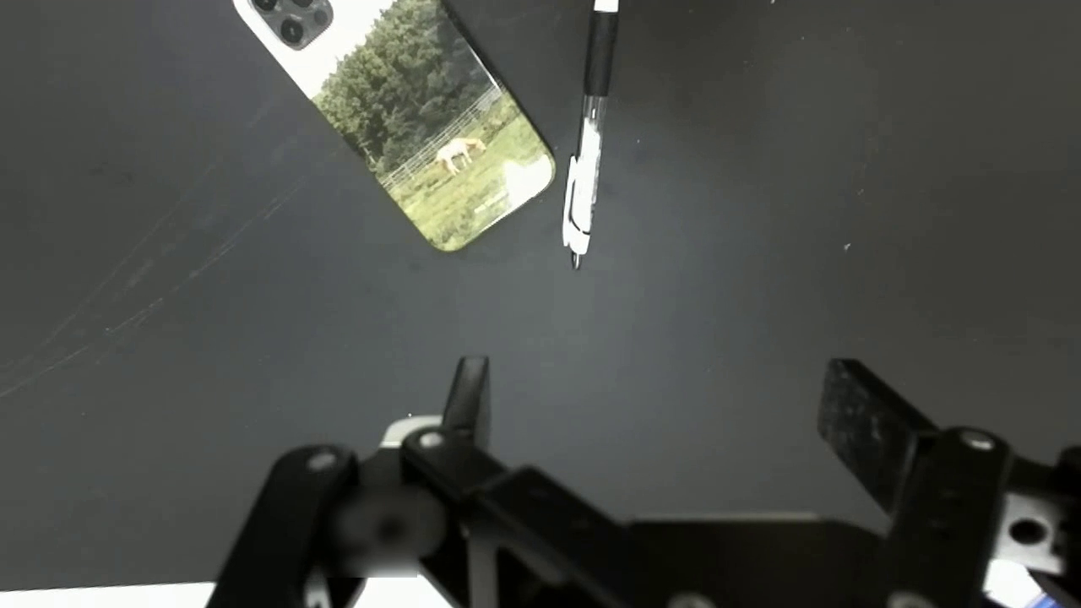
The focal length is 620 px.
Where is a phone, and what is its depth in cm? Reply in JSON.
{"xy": [421, 127], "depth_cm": 28.5}
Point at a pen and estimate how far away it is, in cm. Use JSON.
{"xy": [589, 155], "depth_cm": 29.6}
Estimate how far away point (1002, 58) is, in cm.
28.7
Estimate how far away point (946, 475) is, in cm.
9.8
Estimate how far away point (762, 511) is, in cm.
40.6
